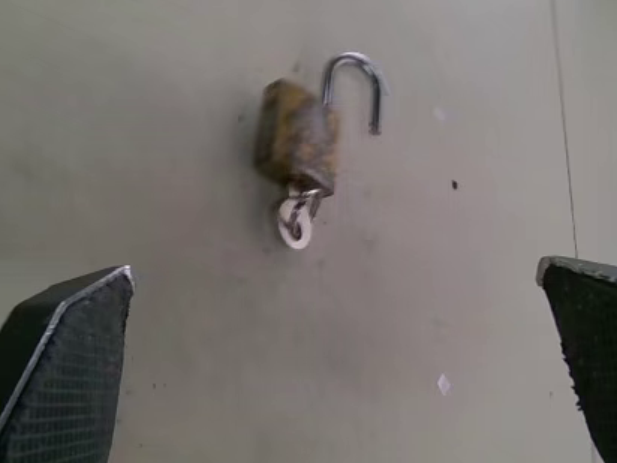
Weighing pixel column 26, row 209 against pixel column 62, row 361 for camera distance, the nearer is pixel column 62, row 361.
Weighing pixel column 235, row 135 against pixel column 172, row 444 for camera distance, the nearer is pixel column 172, row 444.
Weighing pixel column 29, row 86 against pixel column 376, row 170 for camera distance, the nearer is pixel column 29, row 86.
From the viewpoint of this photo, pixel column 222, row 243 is 14.1 cm away.
